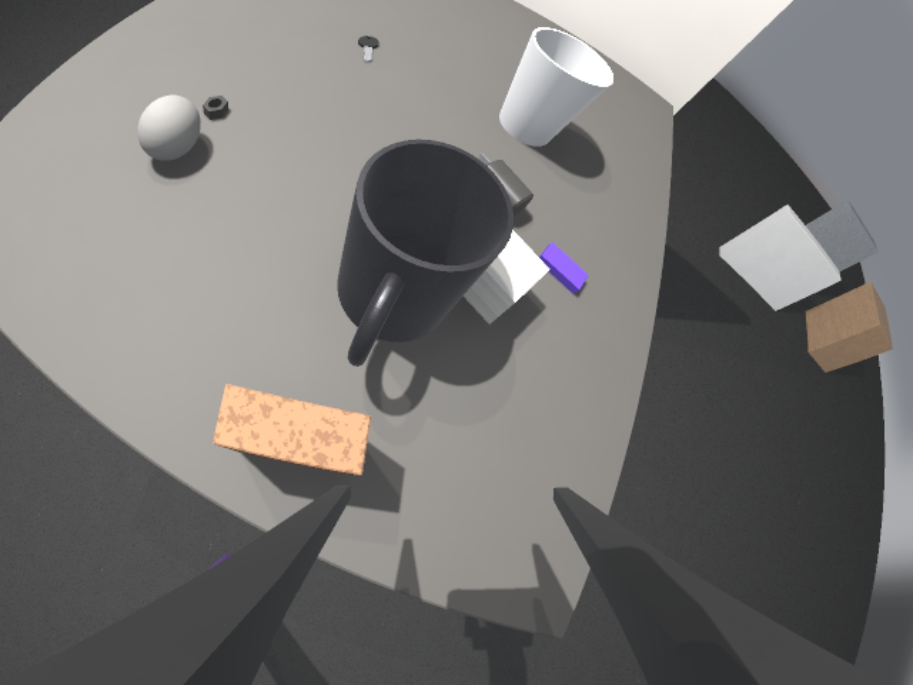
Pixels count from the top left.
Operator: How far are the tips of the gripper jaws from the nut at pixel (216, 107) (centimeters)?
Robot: Approximately 33.8 cm
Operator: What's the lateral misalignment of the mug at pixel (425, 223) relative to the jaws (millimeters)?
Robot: Left by 18 mm
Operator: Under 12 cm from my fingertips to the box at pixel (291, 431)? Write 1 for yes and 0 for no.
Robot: 1
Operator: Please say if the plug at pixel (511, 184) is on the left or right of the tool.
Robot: Right
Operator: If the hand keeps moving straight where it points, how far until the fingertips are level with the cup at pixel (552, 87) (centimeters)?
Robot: Approximately 17.1 cm
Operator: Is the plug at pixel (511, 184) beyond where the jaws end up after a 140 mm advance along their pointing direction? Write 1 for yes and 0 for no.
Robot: 1
